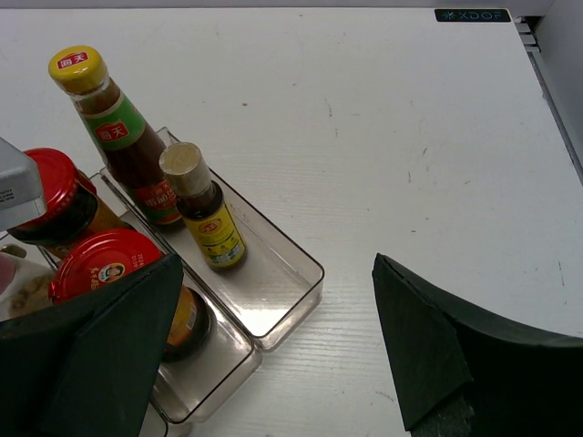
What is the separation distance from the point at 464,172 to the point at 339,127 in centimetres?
15.5

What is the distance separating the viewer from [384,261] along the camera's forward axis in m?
0.136

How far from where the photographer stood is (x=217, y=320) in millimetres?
331

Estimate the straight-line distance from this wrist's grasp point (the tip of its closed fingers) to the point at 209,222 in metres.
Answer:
0.136

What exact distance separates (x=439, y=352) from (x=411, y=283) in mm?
28

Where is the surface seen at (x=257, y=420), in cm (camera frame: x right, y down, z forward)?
(-2.8, 16.2, 29.2)

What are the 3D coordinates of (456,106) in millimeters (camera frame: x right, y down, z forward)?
(210, -149, 451)

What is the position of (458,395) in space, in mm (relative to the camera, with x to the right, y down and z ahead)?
(35, 36, 74)

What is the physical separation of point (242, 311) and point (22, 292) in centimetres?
22.0

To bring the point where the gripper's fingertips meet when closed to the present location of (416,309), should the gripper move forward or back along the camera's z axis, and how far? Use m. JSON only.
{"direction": "back", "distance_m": 0.051}

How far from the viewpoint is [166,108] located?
0.468 metres

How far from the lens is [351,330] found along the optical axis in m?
0.323

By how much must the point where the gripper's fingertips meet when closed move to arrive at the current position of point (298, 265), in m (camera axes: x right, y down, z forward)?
(0.012, 0.022, 0.184)

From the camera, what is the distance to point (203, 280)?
350 millimetres

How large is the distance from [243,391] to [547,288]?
29.6cm

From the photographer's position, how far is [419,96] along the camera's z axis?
46.3 cm

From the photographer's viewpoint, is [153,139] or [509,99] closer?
[153,139]

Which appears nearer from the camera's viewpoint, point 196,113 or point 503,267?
point 503,267

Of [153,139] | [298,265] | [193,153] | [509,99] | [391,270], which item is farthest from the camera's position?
[509,99]

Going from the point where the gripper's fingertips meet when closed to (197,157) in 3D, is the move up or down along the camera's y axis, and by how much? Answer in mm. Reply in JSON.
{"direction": "up", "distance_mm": 59}

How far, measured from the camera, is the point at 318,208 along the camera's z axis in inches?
15.24

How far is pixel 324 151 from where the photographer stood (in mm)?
424

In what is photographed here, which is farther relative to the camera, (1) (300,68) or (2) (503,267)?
(1) (300,68)

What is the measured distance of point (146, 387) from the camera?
0.372ft

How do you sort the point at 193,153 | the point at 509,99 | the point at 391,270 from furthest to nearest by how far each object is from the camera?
the point at 509,99 → the point at 193,153 → the point at 391,270

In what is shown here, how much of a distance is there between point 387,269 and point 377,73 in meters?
0.429

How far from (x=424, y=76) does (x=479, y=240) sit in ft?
0.812
